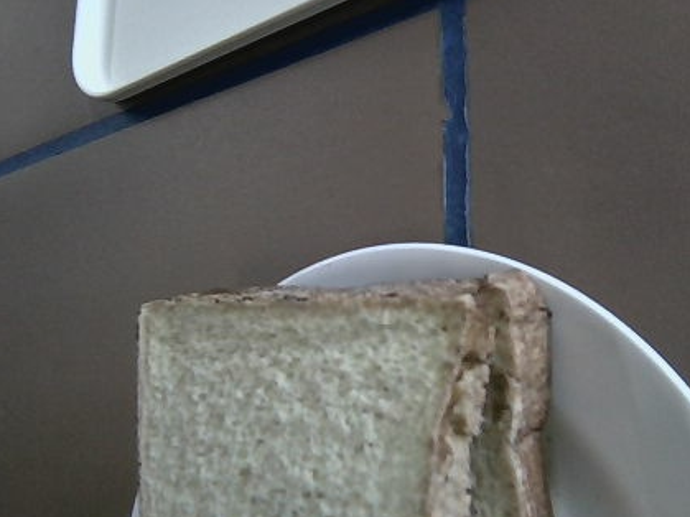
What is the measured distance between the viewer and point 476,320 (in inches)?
6.32

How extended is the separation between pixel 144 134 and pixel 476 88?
0.176 m

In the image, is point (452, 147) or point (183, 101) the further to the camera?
point (183, 101)

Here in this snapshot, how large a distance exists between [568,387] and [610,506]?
0.029 m

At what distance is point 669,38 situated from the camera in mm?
216

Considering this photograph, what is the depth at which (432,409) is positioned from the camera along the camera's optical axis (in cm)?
15.7

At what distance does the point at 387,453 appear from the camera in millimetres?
159

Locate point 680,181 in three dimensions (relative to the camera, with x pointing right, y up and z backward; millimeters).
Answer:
(91, 21, -206)

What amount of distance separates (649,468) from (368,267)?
92mm

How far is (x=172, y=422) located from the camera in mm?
184

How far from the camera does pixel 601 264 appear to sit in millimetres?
215

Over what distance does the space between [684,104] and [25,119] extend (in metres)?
0.355

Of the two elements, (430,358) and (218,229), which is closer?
(430,358)

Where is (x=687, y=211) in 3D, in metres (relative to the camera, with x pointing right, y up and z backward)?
(0.092, 0.013, -0.204)

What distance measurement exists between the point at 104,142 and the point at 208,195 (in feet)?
0.288

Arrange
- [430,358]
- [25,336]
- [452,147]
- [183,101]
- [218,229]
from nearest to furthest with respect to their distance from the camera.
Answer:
1. [430,358]
2. [452,147]
3. [218,229]
4. [183,101]
5. [25,336]

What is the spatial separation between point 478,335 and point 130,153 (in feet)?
0.821

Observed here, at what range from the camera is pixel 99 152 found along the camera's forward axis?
38.1cm

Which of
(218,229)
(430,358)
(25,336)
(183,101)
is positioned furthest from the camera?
(25,336)

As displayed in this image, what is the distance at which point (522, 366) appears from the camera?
0.176 metres

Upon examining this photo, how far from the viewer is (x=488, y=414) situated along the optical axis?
0.178 m

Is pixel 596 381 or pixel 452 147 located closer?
pixel 596 381

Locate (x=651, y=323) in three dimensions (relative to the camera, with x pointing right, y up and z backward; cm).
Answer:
(8.2, -1.7, -20.3)
